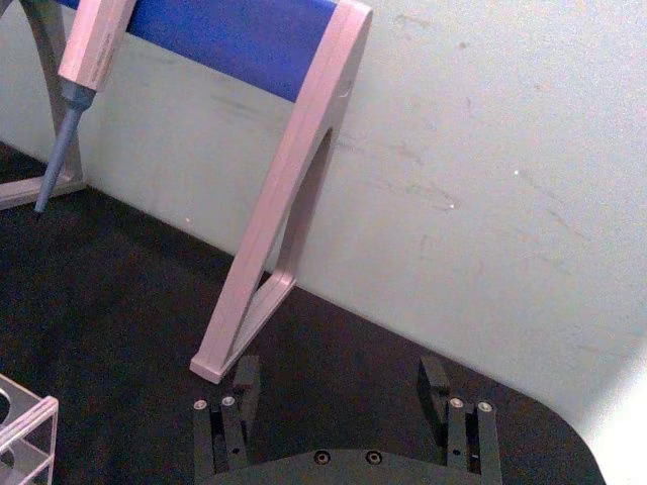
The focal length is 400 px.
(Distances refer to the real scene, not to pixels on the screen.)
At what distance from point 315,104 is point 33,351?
0.255 m

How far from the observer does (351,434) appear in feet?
0.993

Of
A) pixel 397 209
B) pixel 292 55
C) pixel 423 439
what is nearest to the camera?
pixel 292 55

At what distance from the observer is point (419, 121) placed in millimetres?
368

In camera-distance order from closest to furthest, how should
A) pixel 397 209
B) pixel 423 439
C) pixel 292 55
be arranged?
pixel 292 55
pixel 423 439
pixel 397 209

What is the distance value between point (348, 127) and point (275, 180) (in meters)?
0.148

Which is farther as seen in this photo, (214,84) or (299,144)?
(214,84)

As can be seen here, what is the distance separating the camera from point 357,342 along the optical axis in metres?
0.400

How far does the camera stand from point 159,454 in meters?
0.241

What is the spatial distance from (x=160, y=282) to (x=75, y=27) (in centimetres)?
21.5

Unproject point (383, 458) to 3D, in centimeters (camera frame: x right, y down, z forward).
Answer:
(1.6, 5.5, 10.1)

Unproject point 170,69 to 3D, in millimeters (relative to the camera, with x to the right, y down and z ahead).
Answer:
(-158, -182, 413)

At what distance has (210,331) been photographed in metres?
0.294

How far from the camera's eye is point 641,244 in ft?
1.175

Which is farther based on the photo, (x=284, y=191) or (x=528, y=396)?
(x=528, y=396)

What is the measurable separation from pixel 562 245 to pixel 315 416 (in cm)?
27.6

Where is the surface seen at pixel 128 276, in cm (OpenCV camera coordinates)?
(-17.9, 3.1, 36.9)

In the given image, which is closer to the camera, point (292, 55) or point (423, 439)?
point (292, 55)

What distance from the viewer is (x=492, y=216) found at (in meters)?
0.381

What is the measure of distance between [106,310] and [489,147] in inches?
14.19

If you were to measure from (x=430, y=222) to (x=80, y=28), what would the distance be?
32.3 cm

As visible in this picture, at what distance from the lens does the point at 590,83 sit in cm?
32.5

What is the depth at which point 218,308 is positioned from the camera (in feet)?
0.951
